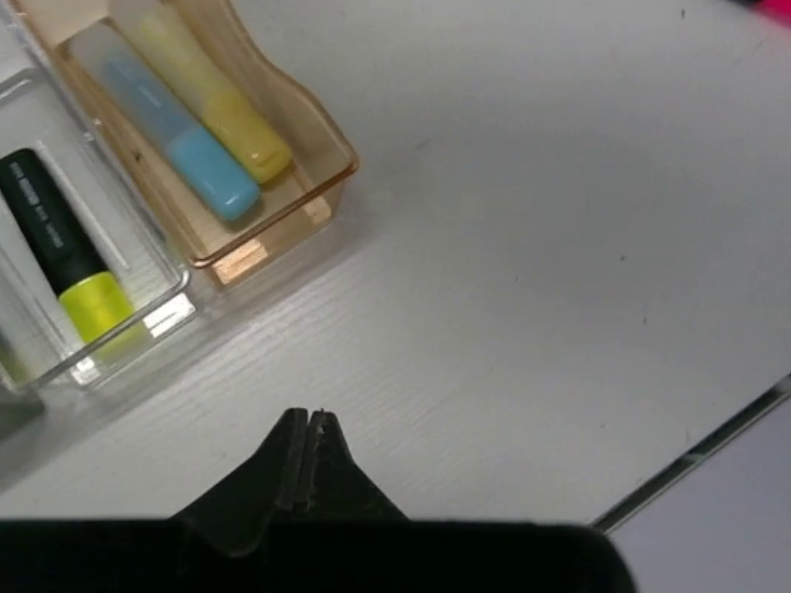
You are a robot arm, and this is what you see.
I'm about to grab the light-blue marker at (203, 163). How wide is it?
approximately 2.4 cm
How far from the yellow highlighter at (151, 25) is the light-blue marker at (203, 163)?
approximately 8.5 cm
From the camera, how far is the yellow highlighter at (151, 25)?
approximately 29.2 cm
